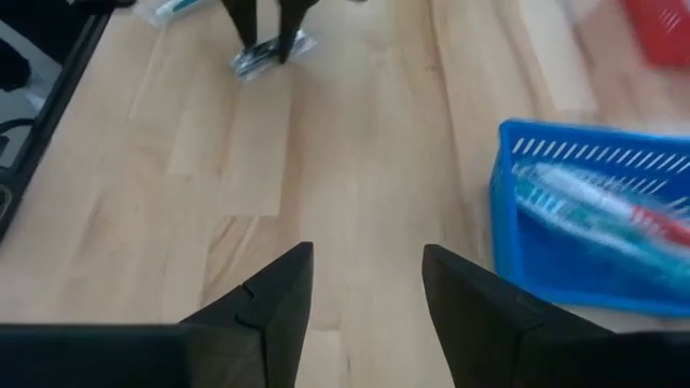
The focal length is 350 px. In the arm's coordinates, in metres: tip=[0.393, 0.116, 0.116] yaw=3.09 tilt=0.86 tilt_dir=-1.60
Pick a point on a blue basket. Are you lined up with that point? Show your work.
Blue basket: at (542, 262)
Going straight down, the gripper lands at: (361, 321)
Error right in the image ~ 0.125 m
Error up in the image ~ 0.039 m
Image right, in the arm's axes = (cos(yaw), sin(yaw)) = (cos(3.09), sin(3.09)) = (-0.999, 0.052)
Image up, in the arm's axes = (-sin(yaw), cos(yaw)) = (-0.052, -0.999)
Move = error right * image right + error up * image up = 0.125 * (-0.999, 0.052) + 0.039 * (-0.052, -0.999) = (-0.127, -0.032) m
New position = tip + move = (0.393, 0.116) + (-0.127, -0.032) = (0.266, 0.084) m
Distance to move = sqrt((-0.127)**2 + (-0.032)**2) = 0.131 m
Lined up (within 0.02 m)? 0.131 >= 0.02, so no
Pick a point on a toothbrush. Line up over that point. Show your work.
Toothbrush: at (658, 224)
Going straight down, the gripper lands at: (361, 321)
Error right in the image ~ 0.163 m
Error up in the image ~ 0.042 m
Image right, in the arm's axes = (cos(yaw), sin(yaw)) = (cos(3.09), sin(3.09)) = (-0.999, 0.052)
Image up, in the arm's axes = (-sin(yaw), cos(yaw)) = (-0.052, -0.999)
Move = error right * image right + error up * image up = 0.163 * (-0.999, 0.052) + 0.042 * (-0.052, -0.999) = (-0.165, -0.033) m
New position = tip + move = (0.393, 0.116) + (-0.165, -0.033) = (0.228, 0.083) m
Distance to move = sqrt((-0.165)**2 + (-0.033)**2) = 0.168 m
Already lined up (within 0.02 m)? 0.168 >= 0.02, so no
